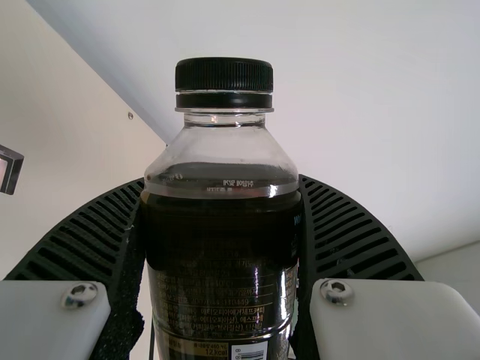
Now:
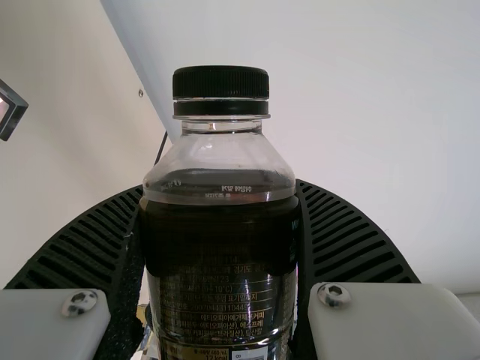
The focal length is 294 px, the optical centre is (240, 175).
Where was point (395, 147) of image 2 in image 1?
[395, 98]
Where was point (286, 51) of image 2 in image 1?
[255, 35]
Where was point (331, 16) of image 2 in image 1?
out of view
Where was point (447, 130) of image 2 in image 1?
[444, 66]
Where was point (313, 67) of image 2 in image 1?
[287, 42]
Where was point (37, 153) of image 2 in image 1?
[46, 198]
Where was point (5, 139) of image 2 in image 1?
[11, 194]
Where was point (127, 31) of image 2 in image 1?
[103, 62]
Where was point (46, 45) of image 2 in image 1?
[26, 97]
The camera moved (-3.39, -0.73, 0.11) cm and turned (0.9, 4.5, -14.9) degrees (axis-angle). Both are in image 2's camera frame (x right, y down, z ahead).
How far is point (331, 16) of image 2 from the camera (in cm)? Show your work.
Same point in image 1: out of view, so can't triangulate
Depth by eye ≈ 45.2 cm
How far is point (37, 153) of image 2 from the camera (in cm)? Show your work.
Same point in image 1: (46, 198)
Lens distortion: small
Corrected for the turn = (46, 198) rotated by (-0.9, -4.5, 14.9) degrees = (11, 147)
Shift in x = 11 - 37 = -26 px
Pixels from centre = 11 - 240 = -229 px
Depth = (focal length * move right - pixels from centre * move ahead) / shift = (294 * (-3.39) - (-229) * 0.11) / (-26) = (-996.66 - (-25.19)) / (-26) = -971.47 / (-26) = 37.4 cm
